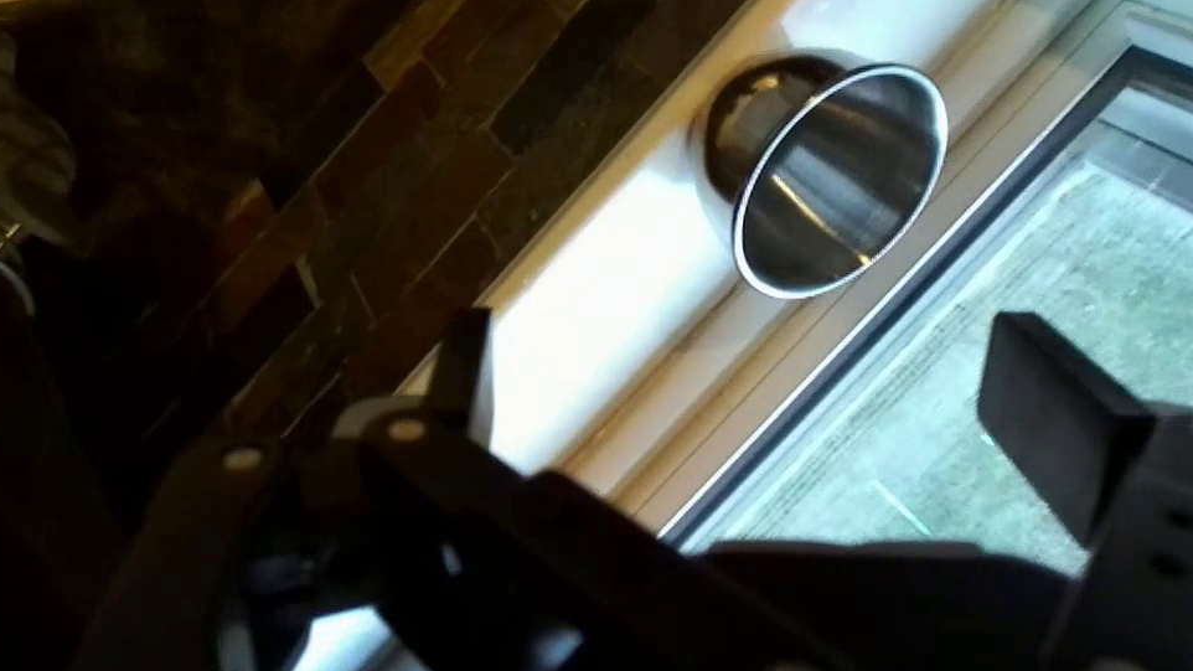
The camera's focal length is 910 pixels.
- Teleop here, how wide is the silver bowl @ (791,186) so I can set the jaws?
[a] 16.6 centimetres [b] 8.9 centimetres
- b
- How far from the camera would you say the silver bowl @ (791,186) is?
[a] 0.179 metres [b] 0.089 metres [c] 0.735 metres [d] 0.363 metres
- d
